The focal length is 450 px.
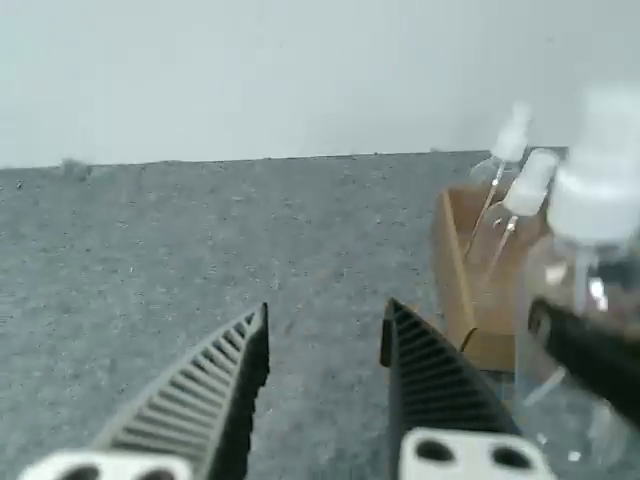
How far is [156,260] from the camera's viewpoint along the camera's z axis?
385 mm

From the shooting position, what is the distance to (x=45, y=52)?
434mm

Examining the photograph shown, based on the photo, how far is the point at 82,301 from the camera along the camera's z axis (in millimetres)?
358

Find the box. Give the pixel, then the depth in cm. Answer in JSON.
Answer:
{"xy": [454, 259], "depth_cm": 33.3}

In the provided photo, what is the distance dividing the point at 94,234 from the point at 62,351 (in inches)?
4.49

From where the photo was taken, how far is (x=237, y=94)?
484 mm

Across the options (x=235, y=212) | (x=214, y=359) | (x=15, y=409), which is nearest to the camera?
(x=214, y=359)

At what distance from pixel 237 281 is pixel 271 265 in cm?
3.2

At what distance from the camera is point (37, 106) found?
47.5 centimetres

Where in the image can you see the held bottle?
[591, 251]

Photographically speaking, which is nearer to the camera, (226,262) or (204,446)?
(204,446)

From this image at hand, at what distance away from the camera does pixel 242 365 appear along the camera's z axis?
0.101 m

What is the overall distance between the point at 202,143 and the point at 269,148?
0.253 ft

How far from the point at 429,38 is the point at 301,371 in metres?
0.345

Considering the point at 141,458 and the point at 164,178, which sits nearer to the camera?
the point at 141,458

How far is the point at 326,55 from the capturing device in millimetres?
455

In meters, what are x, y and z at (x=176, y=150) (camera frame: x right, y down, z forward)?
(-0.165, -0.108, 0.522)

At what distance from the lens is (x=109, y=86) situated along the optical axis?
1.532 ft

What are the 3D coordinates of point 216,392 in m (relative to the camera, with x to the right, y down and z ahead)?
(-0.021, 0.030, 0.092)
